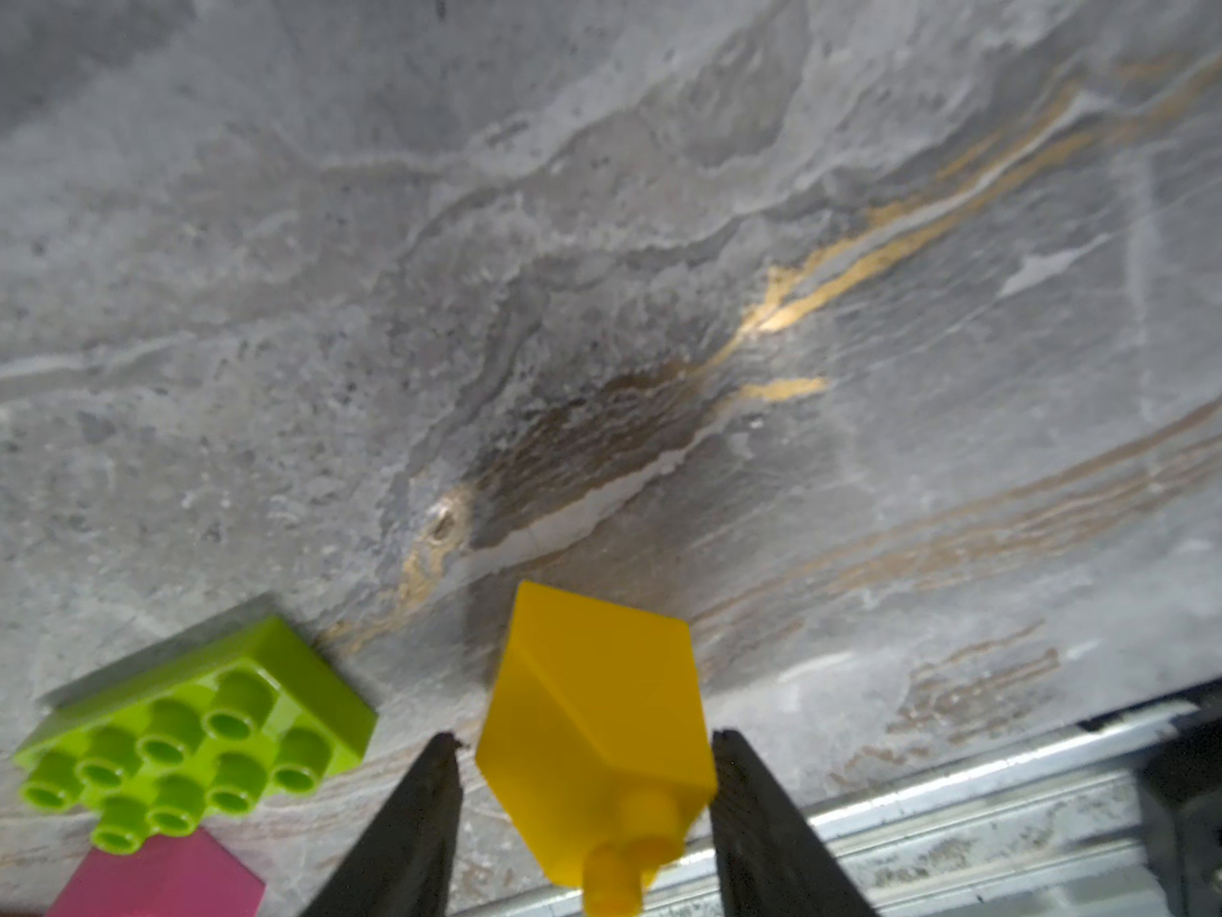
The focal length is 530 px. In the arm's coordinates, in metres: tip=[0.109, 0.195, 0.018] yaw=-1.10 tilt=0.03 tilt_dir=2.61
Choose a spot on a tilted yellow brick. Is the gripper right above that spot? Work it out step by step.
Tilted yellow brick: at (595, 721)
Where the gripper would land: (593, 765)
Gap right in the picture ≈ 0.001 m
Gap up in the picture ≈ 0.023 m
Picture right, in the arm's axes = (cos(yaw), sin(yaw)) = (cos(-1.10), sin(-1.10)) = (0.454, -0.891)
Picture up, in the arm's axes = (-sin(yaw), cos(yaw)) = (0.891, 0.454)
Move = gap right × picture right + gap up × picture up = 0.001 × (0.454, -0.891) + 0.023 × (0.891, 0.454) = (0.021, 0.010) m
Target = tip + move = (0.109, 0.195) + (0.021, 0.010) = (0.130, 0.205) m
Length of the move = √(0.021² + 0.010²) = 0.023 m
Lined up (within 0.02 m)? 0.023 ≥ 0.02, so no
